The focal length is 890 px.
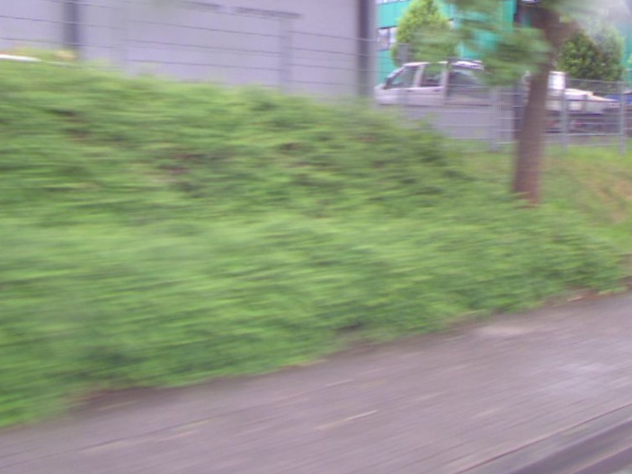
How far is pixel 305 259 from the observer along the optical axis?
6338 mm

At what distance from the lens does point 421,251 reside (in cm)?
683

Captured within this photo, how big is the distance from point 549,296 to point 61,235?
469 cm

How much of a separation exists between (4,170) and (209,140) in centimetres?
208

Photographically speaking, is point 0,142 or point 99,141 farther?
point 99,141

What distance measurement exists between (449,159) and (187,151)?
4093 mm

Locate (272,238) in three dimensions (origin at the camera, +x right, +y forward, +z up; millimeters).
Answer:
(-315, 6415, -11)

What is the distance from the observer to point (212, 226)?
251 inches

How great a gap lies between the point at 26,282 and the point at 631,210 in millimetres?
10481

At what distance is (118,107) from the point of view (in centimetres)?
770

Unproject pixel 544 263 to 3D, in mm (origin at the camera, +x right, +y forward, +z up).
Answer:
(2019, 8125, -220)

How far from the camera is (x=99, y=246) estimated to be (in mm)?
5273

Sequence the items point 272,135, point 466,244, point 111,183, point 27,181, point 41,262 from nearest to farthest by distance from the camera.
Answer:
point 41,262, point 27,181, point 111,183, point 466,244, point 272,135

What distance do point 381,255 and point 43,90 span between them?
290 cm

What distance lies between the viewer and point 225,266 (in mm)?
5854

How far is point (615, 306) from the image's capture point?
8025 millimetres

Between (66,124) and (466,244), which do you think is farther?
(466,244)

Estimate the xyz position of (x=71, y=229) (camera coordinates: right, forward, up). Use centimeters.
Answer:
(-165, 594, 5)

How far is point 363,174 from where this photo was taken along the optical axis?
9022mm

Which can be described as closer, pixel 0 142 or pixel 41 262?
pixel 41 262

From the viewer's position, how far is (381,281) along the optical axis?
6.51 metres

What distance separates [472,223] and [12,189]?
372 cm

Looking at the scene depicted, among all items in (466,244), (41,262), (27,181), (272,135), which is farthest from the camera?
(272,135)
